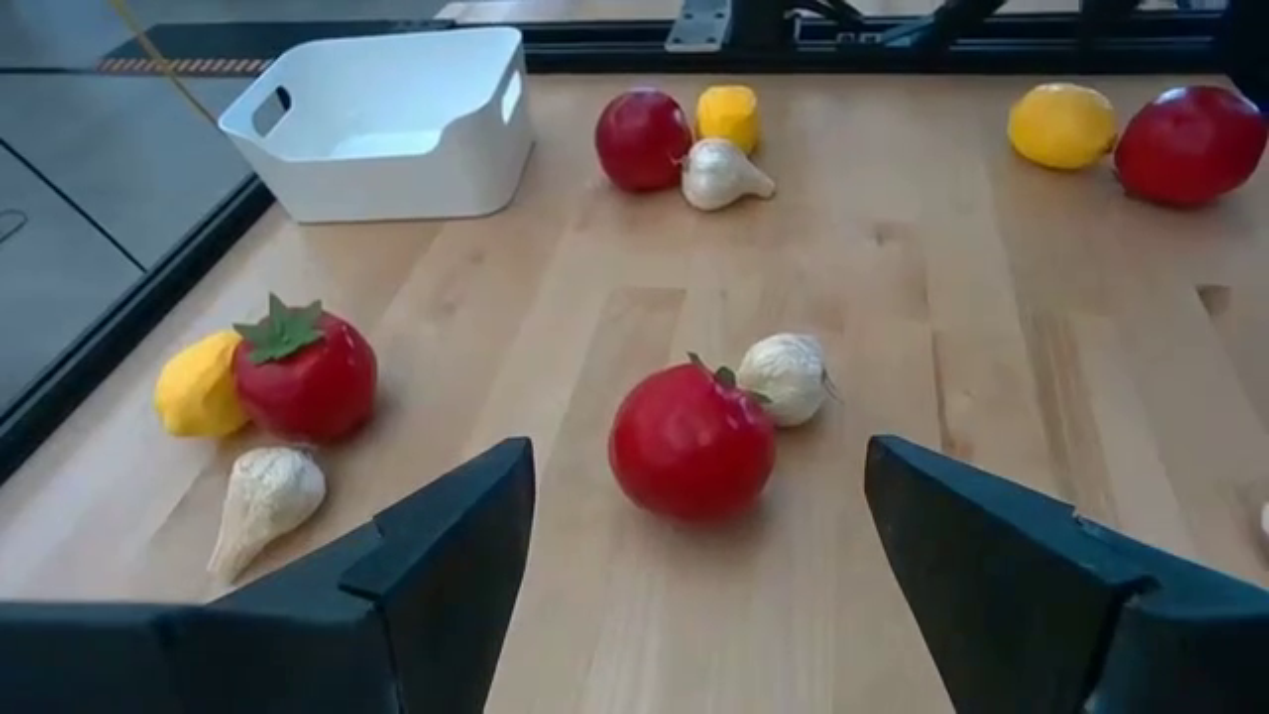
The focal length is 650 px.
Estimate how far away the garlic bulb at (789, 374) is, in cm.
30.8
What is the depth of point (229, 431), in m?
0.344
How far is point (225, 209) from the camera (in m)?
0.482
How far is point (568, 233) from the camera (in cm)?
44.7
